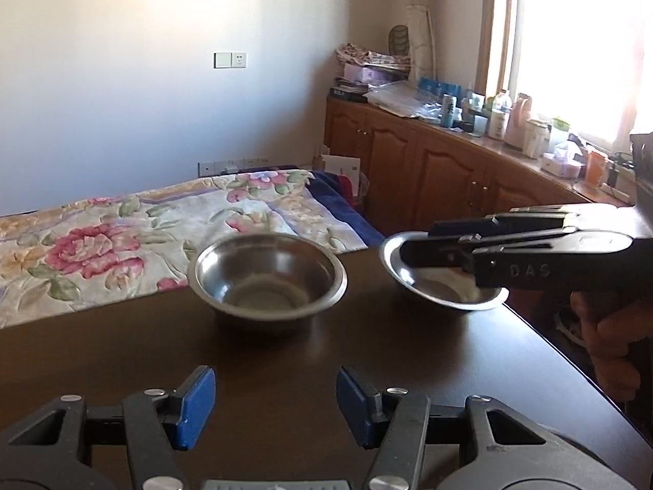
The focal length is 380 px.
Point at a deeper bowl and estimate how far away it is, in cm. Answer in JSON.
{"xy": [270, 282], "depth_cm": 34.6}
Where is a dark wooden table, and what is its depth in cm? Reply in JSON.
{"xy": [18, 392], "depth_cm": 22.9}
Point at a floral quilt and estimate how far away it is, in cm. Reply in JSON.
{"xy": [70, 259], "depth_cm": 84.6}
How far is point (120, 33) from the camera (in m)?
1.363
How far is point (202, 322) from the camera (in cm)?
31.0
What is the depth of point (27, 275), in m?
0.778
